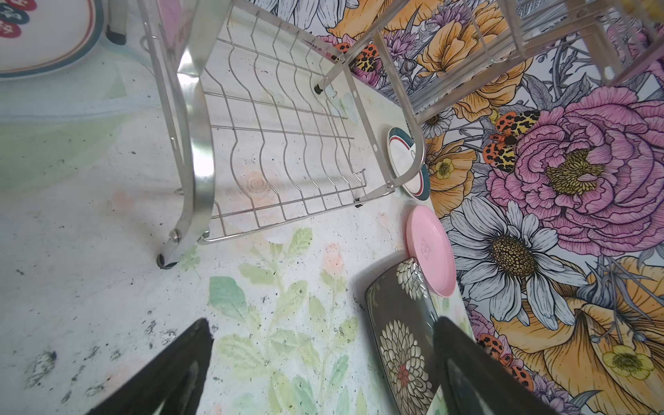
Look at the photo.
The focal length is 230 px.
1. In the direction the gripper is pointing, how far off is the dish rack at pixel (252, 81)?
32.8 centimetres.
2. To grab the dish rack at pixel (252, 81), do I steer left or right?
Left.
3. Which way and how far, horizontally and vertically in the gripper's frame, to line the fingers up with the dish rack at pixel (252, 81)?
10.9 centimetres to the left and 8.0 centimetres up.
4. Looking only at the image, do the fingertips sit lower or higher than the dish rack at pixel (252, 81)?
Lower.
